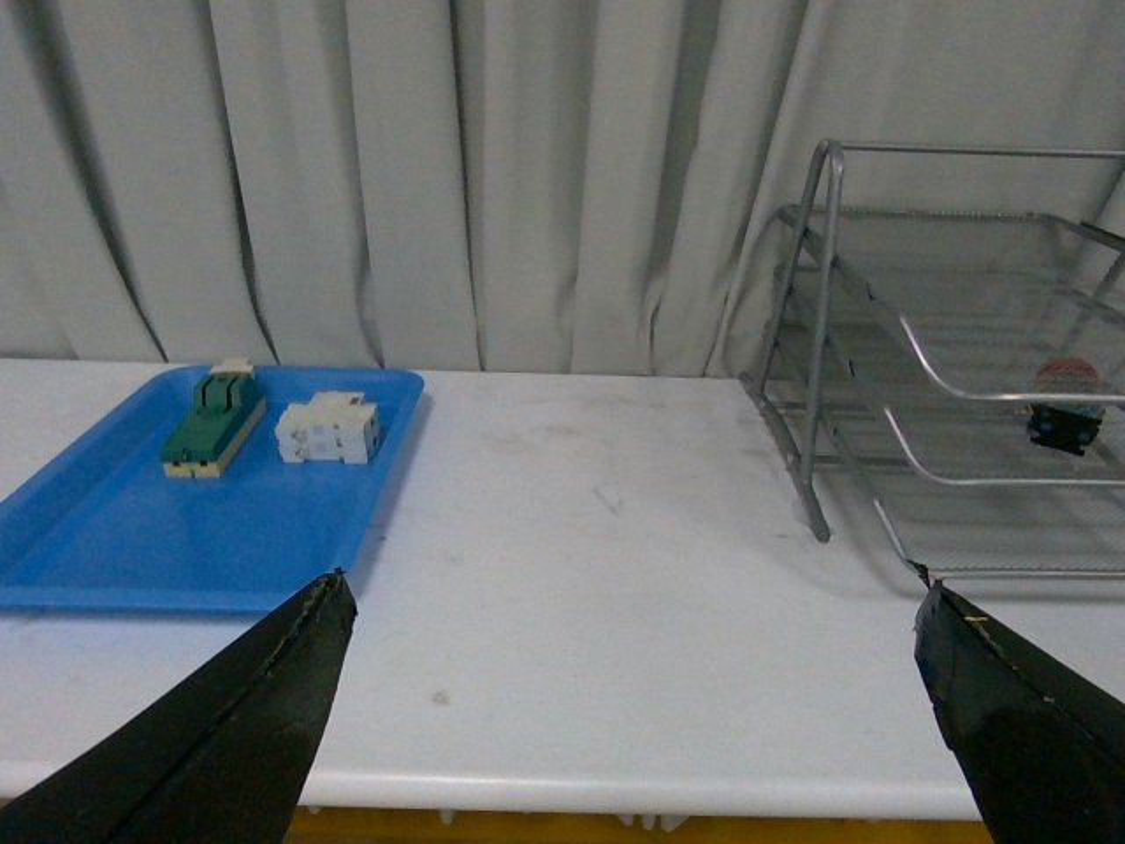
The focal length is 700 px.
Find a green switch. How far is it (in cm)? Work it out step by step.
Pixel: (213, 422)
Edge pixels: (189, 410), (243, 440)
Span in the image = sqrt((243 - 189)**2 + (440 - 410)**2) = 62 px
Real span ~ 5.2 cm
Distance = focal length * real span / span in the image = 700 * 5.2 / 62 = 58.7 cm
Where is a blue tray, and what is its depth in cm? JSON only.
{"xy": [108, 528], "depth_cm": 51.8}
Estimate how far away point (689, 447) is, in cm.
63.8
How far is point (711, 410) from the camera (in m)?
0.70
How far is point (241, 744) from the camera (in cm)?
7.3
